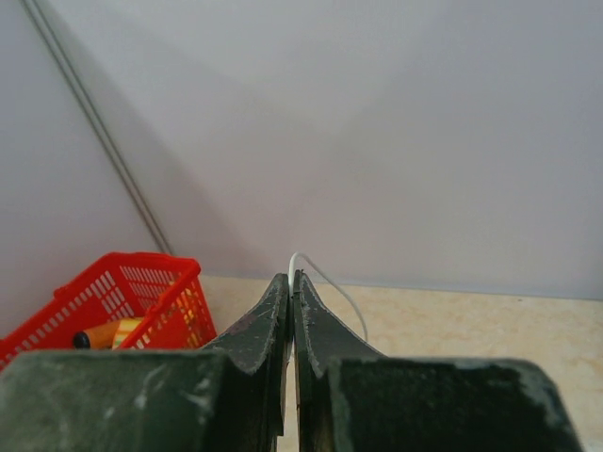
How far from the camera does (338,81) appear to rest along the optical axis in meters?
0.69

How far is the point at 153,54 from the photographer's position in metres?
0.81

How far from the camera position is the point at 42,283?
85.1 centimetres

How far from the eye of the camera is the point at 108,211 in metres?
1.00

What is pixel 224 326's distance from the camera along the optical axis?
3.108 feet

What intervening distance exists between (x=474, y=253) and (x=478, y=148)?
0.24 metres

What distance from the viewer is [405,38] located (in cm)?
61.0

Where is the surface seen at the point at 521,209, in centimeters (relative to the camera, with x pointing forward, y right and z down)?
(70.1, 42.1, -3.8)

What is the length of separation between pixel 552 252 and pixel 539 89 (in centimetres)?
32.8

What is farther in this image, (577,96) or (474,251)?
(474,251)

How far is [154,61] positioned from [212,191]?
0.33 m

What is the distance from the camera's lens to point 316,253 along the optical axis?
3.164ft

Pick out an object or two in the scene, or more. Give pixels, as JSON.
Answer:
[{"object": "white cable", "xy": [325, 277]}]

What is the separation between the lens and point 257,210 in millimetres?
955

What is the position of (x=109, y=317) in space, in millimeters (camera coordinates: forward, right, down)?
(911, -477, 221)

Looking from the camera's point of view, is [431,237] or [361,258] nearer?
[431,237]

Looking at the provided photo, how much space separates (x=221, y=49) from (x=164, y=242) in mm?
643

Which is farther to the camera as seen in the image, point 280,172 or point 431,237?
point 280,172
